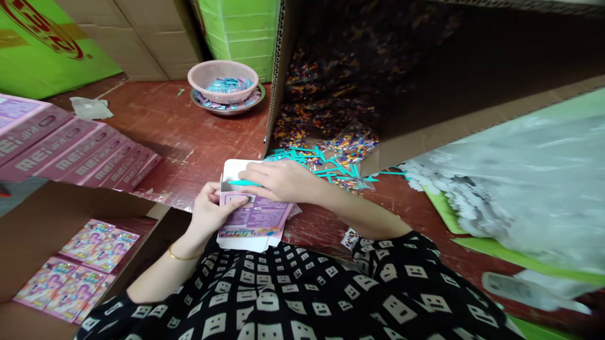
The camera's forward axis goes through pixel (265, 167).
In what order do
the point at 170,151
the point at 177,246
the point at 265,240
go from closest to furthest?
the point at 177,246 → the point at 265,240 → the point at 170,151

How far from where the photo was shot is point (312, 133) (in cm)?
59.2

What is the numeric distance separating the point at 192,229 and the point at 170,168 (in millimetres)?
373

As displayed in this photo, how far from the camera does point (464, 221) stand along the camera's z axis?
399 mm

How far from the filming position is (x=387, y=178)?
1.723ft

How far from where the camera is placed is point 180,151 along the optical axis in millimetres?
553

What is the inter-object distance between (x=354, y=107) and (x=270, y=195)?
513 millimetres

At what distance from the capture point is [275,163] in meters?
0.213

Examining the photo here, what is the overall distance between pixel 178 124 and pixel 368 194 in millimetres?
804

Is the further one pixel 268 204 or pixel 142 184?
pixel 142 184

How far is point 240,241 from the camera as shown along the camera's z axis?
0.384 meters

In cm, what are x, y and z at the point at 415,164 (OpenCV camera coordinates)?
(51.9, -1.2, 51.2)

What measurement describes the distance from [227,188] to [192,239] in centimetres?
11.5

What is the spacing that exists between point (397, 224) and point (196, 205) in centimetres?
32.8

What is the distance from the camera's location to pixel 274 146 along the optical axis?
0.540 m

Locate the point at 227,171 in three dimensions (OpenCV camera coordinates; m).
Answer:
(-0.065, 0.008, 0.252)

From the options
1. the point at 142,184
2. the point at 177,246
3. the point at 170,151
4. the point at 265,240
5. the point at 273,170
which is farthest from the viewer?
the point at 170,151

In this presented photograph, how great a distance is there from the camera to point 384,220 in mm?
233

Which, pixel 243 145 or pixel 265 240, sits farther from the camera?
pixel 243 145

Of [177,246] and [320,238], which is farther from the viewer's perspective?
[320,238]

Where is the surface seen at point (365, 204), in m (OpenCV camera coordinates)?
(0.150, 0.073, 0.222)

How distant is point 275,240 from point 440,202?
0.531m

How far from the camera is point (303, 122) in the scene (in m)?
0.587
